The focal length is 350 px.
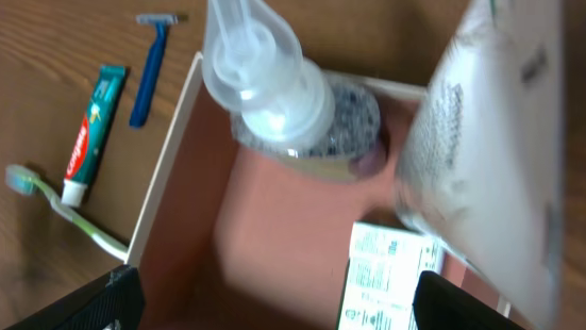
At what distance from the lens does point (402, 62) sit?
271mm

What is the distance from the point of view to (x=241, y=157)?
0.29 metres

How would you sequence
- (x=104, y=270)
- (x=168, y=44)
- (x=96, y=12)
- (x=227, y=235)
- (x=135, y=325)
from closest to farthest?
(x=135, y=325)
(x=227, y=235)
(x=104, y=270)
(x=168, y=44)
(x=96, y=12)

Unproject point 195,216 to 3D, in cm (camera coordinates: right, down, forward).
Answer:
(-7.4, 3.9, 25.8)

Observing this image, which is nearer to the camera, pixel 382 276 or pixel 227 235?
pixel 382 276

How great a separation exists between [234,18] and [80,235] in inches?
11.97

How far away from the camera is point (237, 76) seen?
0.384ft

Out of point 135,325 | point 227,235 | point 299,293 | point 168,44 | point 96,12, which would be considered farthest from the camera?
point 96,12

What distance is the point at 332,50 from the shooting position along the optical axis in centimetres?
28.9

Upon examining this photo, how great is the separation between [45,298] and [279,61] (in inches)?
14.13

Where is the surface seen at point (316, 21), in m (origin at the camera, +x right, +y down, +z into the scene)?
(0.020, -0.122, 0.298)

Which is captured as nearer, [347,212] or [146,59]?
[347,212]

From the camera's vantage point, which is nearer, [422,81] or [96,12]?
[422,81]

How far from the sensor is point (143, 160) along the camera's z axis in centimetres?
32.0

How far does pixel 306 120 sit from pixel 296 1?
0.20m

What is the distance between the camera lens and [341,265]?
0.25m

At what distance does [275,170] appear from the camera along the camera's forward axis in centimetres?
28.0

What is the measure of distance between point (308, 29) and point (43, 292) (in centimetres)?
35.8

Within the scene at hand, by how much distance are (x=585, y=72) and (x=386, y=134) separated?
5.12 inches

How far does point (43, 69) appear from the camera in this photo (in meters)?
0.38

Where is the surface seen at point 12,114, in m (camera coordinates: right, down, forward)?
(-0.329, -0.059, 0.384)

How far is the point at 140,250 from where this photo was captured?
21.1 centimetres

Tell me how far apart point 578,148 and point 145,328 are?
12.65 inches
